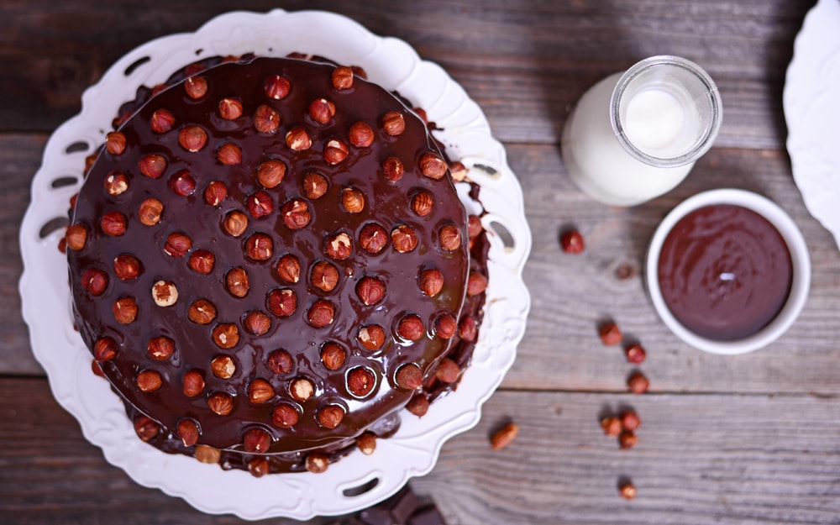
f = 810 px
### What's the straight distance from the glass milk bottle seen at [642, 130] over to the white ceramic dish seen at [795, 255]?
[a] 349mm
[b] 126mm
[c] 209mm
b

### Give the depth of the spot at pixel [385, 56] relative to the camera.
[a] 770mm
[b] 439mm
b

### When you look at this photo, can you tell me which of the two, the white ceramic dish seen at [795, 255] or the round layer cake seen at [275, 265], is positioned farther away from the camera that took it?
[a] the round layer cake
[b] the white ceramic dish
b

